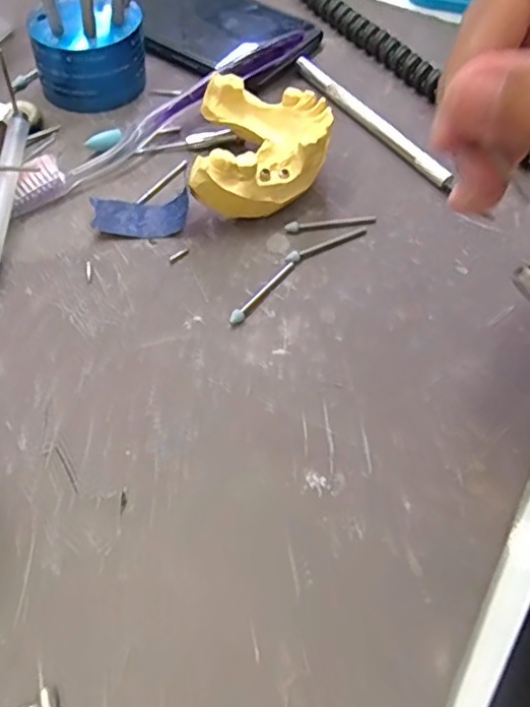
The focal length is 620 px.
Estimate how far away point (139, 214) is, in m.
0.278
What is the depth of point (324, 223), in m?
0.278
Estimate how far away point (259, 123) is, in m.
0.265
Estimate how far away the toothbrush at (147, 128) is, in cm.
31.0
